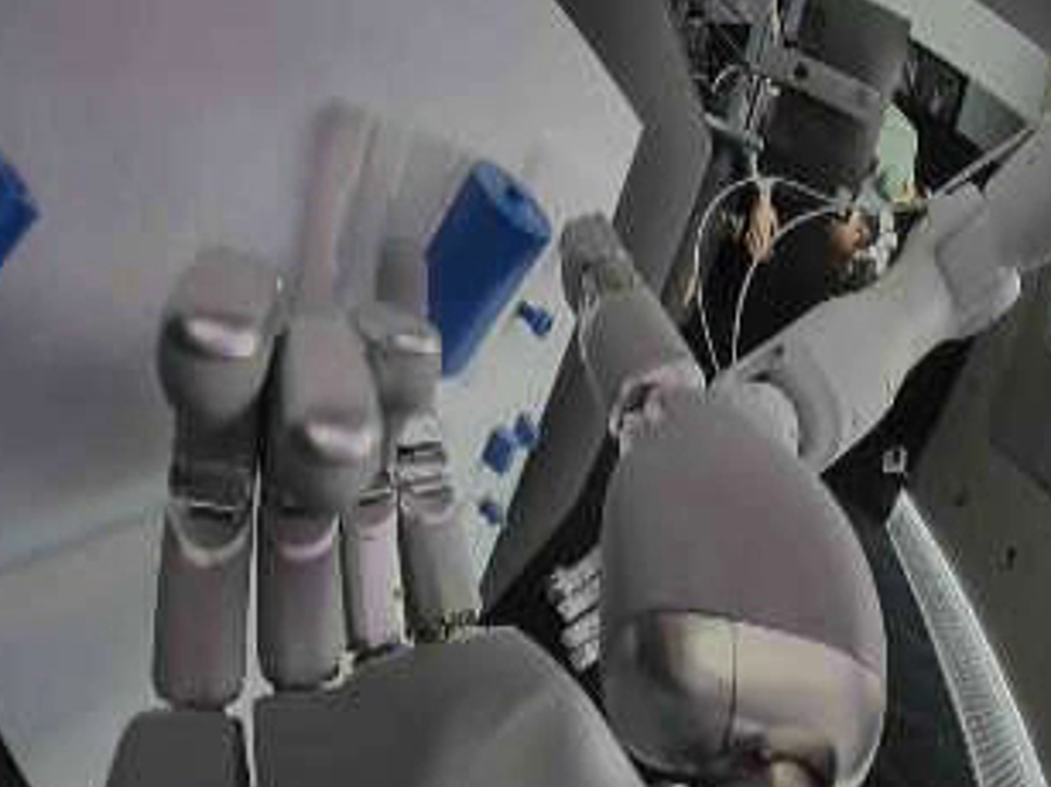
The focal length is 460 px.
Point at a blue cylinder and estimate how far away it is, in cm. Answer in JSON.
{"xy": [494, 230], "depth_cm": 15.7}
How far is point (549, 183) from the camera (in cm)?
23.8
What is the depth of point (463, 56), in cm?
15.2
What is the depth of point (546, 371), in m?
0.362
